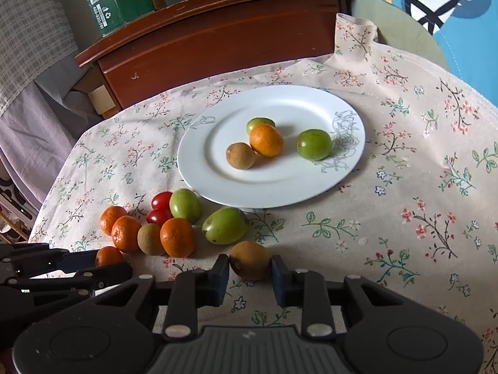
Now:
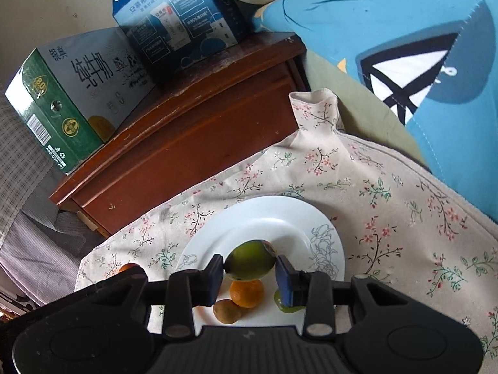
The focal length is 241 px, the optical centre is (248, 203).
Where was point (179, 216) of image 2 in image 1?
[203, 92]
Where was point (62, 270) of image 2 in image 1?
[55, 149]
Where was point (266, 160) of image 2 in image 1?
[298, 67]
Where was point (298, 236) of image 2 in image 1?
[321, 117]
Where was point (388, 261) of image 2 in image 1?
[403, 152]
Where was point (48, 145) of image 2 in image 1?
[97, 4]
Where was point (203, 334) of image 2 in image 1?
on the gripper
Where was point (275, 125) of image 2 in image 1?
[314, 42]
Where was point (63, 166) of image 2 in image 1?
[104, 26]
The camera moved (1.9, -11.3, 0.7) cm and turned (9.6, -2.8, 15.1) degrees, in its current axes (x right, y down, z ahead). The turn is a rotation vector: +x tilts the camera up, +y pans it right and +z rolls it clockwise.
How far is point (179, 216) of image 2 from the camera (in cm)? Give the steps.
Match in image 1: (203, 92)
Lens distortion: too large to triangulate
Depth by eye ≈ 37.0 cm
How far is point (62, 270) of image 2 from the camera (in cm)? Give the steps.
Match in image 1: (55, 149)
Lens distortion: too large to triangulate
Depth by eye ≈ 50.9 cm
